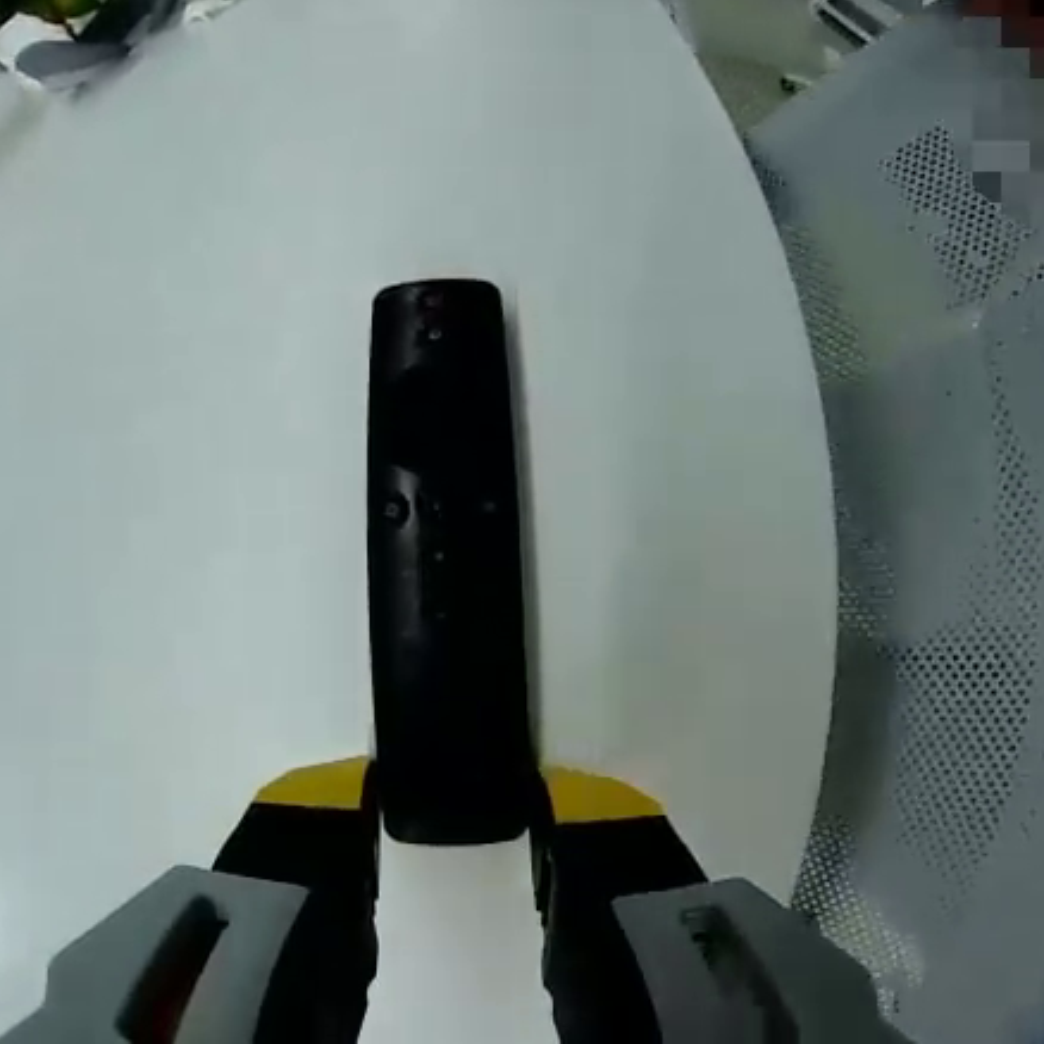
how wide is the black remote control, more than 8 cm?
No.

